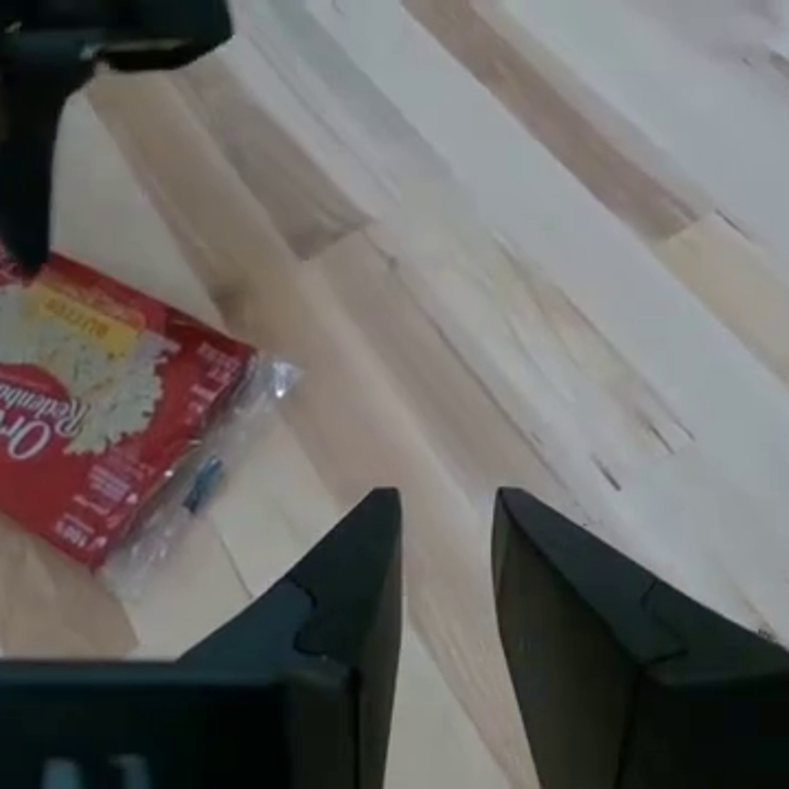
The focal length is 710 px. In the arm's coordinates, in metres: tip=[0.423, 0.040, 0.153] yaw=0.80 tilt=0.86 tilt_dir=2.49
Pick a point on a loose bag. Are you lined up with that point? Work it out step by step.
Loose bag: pixel (60, 404)
Going straight down, the gripper lands at: (465, 661)
Error right in the picture ≈ -0.165 m
Error up in the picture ≈ 0.104 m
Picture right, in the arm's axes = (cos(yaw), sin(yaw)) = (cos(0.80), sin(0.80)) = (0.697, 0.717)
Picture up, in the arm's axes = (-sin(yaw), cos(yaw)) = (-0.717, 0.697)
Move = error right × picture right + error up × picture up = -0.165 × (0.697, 0.717) + 0.104 × (-0.717, 0.697) = (-0.190, -0.046) m
New position = tip + move = (0.423, 0.040) + (-0.190, -0.046) = (0.233, -0.006) m
Distance to move = √((-0.190)² + (-0.046)²) = 0.195 m
Lined up (within 0.02 m)? 0.195 ≥ 0.02, so no
